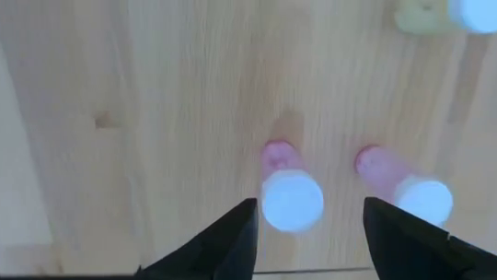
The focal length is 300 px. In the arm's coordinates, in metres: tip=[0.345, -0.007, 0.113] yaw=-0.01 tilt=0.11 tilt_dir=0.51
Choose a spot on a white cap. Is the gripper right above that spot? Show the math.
White cap: pixel (292, 202)
Spot straight below the gripper: (301, 195)
Gap right in the image ≈ -0.004 m
Gap up in the image ≈ -0.003 m
Image right, in the arm's axes = (cos(yaw), sin(yaw)) = (cos(-0.01), sin(-0.01)) = (1.000, -0.010)
Image up, in the arm's axes = (-sin(yaw), cos(yaw)) = (0.010, 1.000)
Move = gap right × image right + gap up × image up = -0.004 × (1.000, -0.010) + (-0.003) × (0.010, 1.000) = (-0.004, -0.003) m
Goal = tip + move = (0.345, -0.007) + (-0.004, -0.003) = (0.341, -0.010) m
Distance to move = √((-0.004)² + (-0.003)²) = 0.005 m
Lined up (within 0.02 m)? 0.005 < 0.02, so yes
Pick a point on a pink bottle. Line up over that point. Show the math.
Pink bottle: pixel (408, 189)
Spot straight below the gripper: (301, 195)
Gap right in the image ≈ 0.051 m
Gap up in the image ≈ -0.001 m
Image right, in the arm's axes = (cos(yaw), sin(yaw)) = (cos(-0.01), sin(-0.01)) = (1.000, -0.010)
Image up, in the arm's axes = (-sin(yaw), cos(yaw)) = (0.010, 1.000)
Move = gap right × image right + gap up × image up = 0.051 × (1.000, -0.010) + (-0.001) × (0.010, 1.000) = (0.051, -0.002) m
Goal = tip + move = (0.345, -0.007) + (0.051, -0.002) = (0.396, -0.009) m
Distance to move = √(0.051² + (-0.002)²) = 0.051 m
Lined up before the move (within 0.02 m)? 0.051 ≥ 0.02, so no
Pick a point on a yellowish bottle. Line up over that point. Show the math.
Yellowish bottle: pixel (424, 17)
Spot straight below the gripper: (301, 195)
Gap right in the image ≈ 0.060 m
Gap up in the image ≈ 0.075 m
Image right, in the arm's axes = (cos(yaw), sin(yaw)) = (cos(-0.01), sin(-0.01)) = (1.000, -0.010)
Image up, in the arm's axes = (-sin(yaw), cos(yaw)) = (0.010, 1.000)
Move = gap right × image right + gap up × image up = 0.060 × (1.000, -0.010) + 0.075 × (0.010, 1.000) = (0.061, 0.074) m
Goal = tip + move = (0.345, -0.007) + (0.061, 0.074) = (0.406, 0.067) m
Distance to move = √(0.061² + 0.074²) = 0.096 m
Lined up before the move (within 0.02 m)? 0.096 ≥ 0.02, so no
